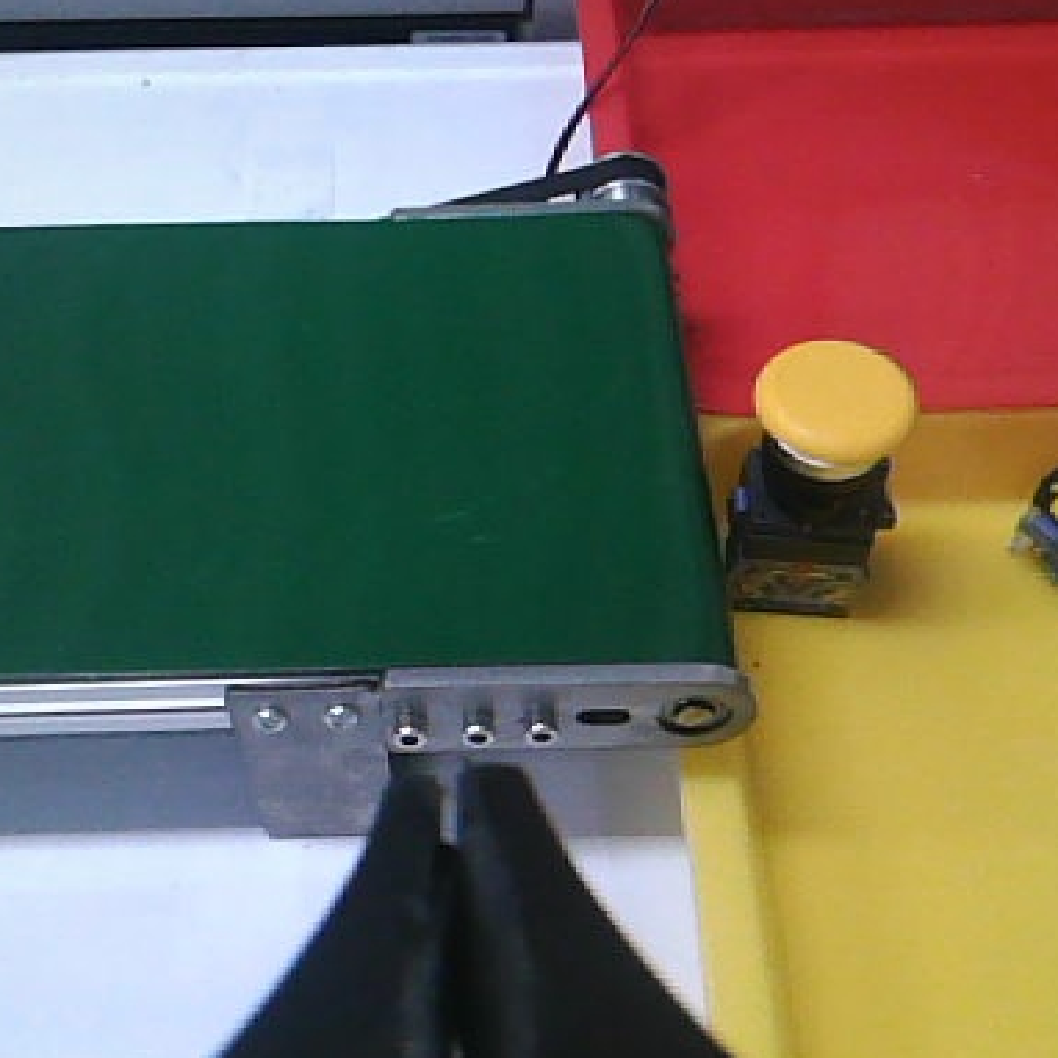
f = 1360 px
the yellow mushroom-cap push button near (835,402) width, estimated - 37 mm.
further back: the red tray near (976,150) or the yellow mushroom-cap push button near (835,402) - The red tray.
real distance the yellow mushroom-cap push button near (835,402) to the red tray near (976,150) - 233 mm.
